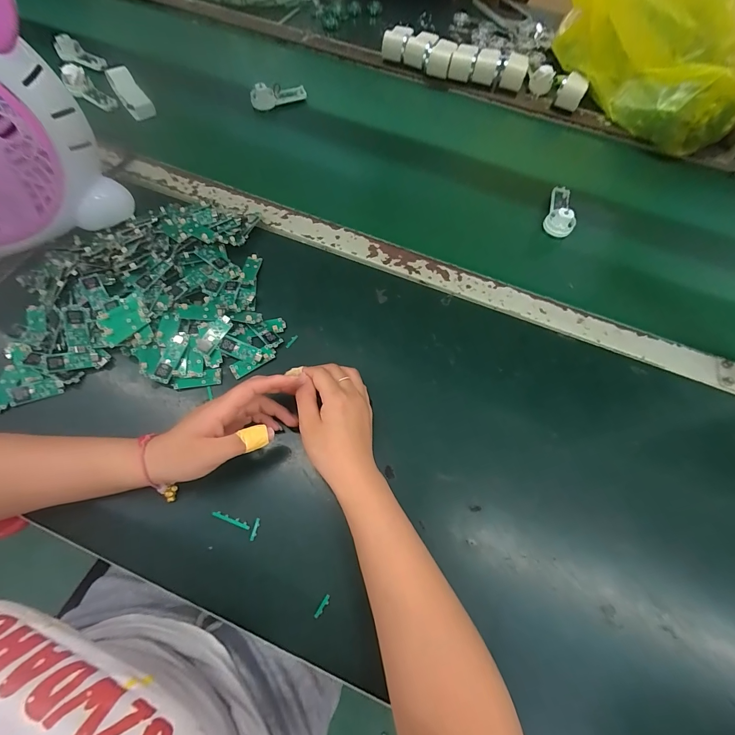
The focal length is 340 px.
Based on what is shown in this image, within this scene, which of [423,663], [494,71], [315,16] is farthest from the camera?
[315,16]

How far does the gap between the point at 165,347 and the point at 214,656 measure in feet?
1.071

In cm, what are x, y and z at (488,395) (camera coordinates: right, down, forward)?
(14.5, 3.3, 41.0)

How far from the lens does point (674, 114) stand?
1.796ft

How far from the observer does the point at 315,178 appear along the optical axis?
24.17 inches

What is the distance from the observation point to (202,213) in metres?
0.442

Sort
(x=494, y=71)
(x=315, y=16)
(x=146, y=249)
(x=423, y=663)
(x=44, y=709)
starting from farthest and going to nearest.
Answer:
(x=315, y=16)
(x=494, y=71)
(x=146, y=249)
(x=423, y=663)
(x=44, y=709)

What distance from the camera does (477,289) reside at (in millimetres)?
441

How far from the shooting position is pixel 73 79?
544mm

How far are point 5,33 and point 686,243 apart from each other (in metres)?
0.806

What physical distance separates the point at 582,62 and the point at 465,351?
65.3 centimetres

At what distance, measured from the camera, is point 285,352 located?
0.395 m

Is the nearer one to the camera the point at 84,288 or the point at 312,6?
the point at 84,288

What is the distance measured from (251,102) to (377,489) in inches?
25.80

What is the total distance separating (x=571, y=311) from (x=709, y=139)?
448 millimetres

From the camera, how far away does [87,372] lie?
0.372 m

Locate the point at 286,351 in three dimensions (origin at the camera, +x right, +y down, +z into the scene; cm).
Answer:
(-9.4, -1.9, 39.6)

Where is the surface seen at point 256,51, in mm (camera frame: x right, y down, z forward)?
(-243, -691, 749)

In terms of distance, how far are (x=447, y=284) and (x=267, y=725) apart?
0.518 meters

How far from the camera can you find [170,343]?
37.6cm

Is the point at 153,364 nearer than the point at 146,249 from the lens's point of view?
Yes

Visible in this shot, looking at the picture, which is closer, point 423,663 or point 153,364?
point 423,663

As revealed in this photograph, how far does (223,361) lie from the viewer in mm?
384
